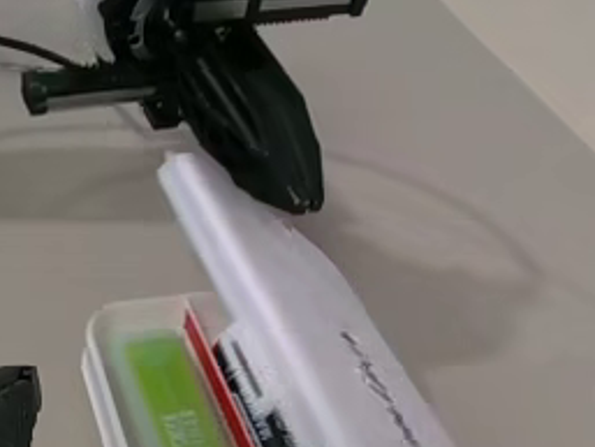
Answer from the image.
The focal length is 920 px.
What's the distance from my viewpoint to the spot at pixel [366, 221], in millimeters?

413 millimeters

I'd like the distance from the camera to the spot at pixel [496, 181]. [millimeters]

460 millimeters

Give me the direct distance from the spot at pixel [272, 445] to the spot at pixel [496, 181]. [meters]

0.238 meters

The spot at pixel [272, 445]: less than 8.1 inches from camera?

No

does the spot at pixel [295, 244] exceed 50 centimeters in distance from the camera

No

